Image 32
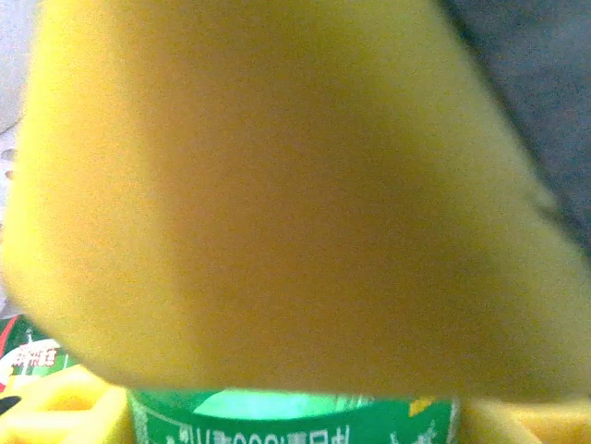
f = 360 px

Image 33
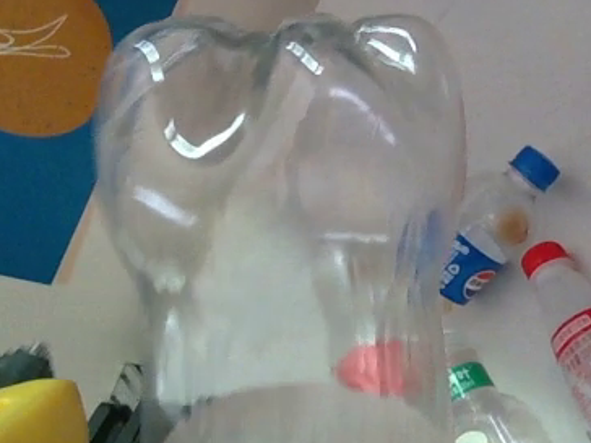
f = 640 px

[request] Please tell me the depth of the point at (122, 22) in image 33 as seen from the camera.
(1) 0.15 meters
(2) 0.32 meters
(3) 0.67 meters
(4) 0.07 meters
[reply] (3)
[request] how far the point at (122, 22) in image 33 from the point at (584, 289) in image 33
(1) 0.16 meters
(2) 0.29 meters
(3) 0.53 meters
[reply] (3)
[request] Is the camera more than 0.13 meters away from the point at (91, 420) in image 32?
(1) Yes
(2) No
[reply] (2)
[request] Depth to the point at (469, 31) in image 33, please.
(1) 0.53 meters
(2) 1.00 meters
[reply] (1)
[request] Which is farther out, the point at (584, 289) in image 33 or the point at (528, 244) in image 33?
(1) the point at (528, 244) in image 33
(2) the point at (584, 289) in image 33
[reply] (1)
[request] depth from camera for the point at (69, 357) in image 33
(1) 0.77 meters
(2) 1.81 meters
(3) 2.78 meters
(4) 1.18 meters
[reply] (1)
